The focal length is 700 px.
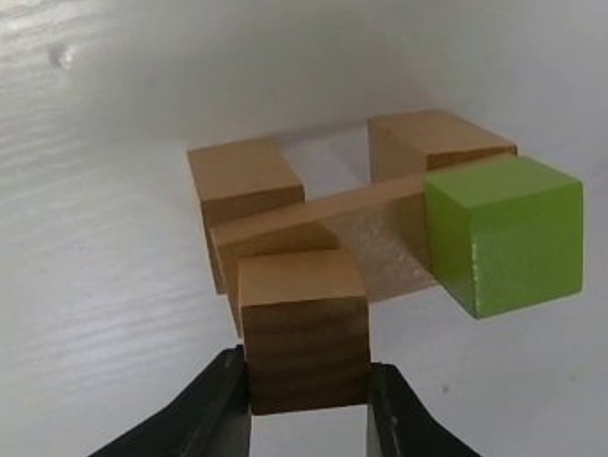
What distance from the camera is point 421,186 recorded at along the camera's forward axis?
0.16 m

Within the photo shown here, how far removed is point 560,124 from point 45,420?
193 mm

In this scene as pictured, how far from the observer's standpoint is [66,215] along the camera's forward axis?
20.5 centimetres

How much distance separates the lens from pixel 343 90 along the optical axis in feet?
0.69

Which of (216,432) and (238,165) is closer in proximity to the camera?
(216,432)

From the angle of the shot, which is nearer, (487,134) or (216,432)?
(216,432)

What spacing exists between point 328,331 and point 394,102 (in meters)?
0.10

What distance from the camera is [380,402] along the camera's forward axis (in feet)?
0.37

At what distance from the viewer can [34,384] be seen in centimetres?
22.0

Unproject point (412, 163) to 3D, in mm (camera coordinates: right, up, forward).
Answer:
(28, 16, 179)

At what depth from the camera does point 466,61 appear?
215mm

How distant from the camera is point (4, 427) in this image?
0.730ft

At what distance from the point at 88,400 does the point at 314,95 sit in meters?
0.12

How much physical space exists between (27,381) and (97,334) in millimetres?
26

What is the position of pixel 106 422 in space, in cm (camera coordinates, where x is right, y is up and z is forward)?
(-6.5, -6.4, 22.9)

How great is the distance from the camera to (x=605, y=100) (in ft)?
0.75

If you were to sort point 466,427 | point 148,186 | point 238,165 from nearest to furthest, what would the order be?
1. point 238,165
2. point 148,186
3. point 466,427

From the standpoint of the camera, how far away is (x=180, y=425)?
101mm

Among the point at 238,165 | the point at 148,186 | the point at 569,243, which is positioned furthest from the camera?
the point at 148,186

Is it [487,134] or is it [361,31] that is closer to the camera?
[487,134]

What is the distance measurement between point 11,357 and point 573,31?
0.657ft

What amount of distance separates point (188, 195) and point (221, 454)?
0.386 feet

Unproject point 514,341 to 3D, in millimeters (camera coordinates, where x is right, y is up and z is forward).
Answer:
(78, -42, 253)
